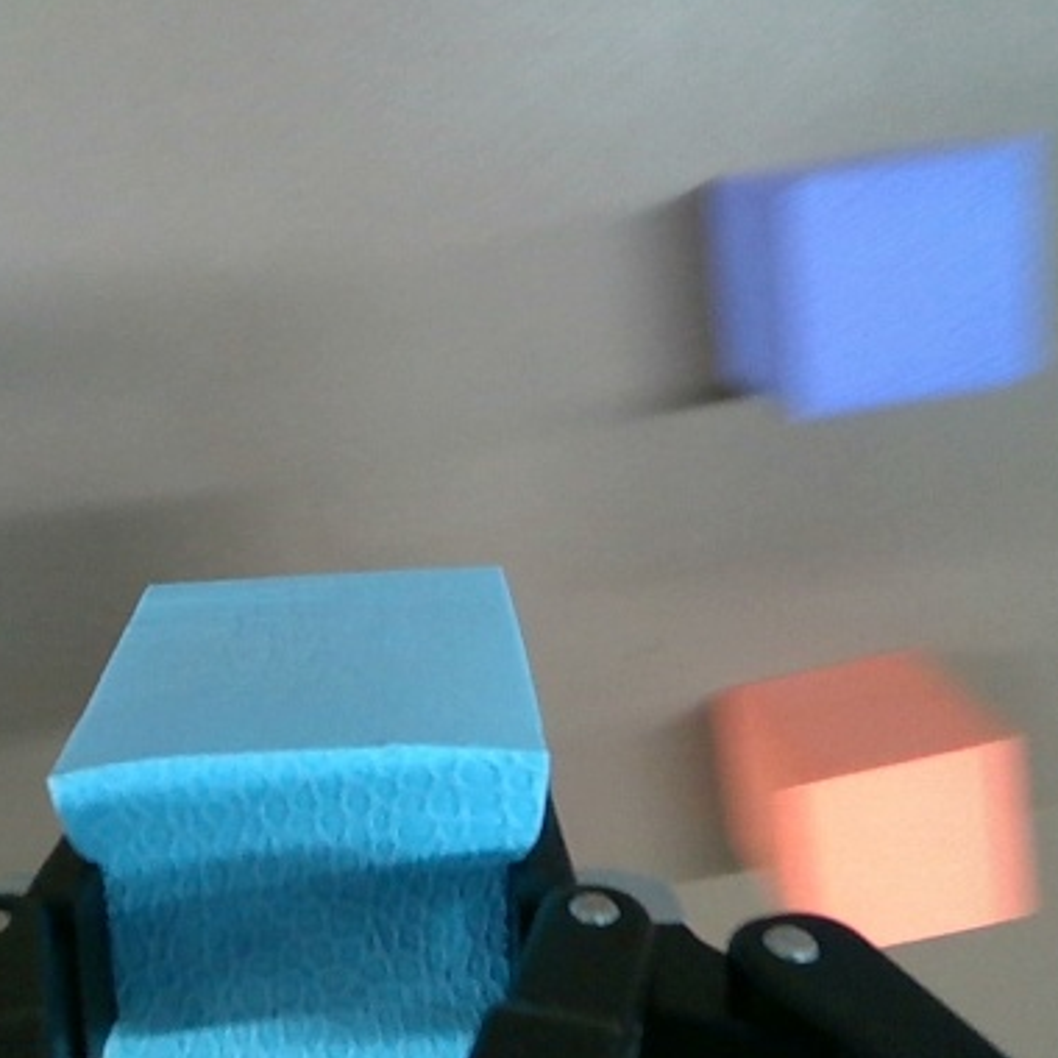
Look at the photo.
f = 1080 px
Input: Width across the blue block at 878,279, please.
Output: ~8.3 centimeters.
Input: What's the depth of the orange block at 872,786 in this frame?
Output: ~30.3 centimeters.
